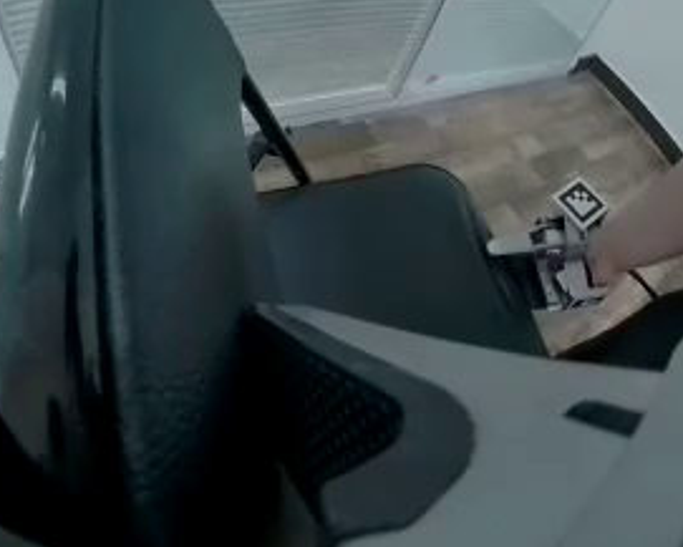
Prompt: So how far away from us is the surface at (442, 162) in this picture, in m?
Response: About 1.349 meters

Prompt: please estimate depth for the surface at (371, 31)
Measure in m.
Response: About 0.954 meters

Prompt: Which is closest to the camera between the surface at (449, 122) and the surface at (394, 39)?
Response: The surface at (394, 39)

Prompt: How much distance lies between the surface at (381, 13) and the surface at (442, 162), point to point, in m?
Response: About 0.570 meters

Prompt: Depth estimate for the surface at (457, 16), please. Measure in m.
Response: About 1.062 meters

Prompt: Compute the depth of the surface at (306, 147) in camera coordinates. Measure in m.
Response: About 1.166 meters

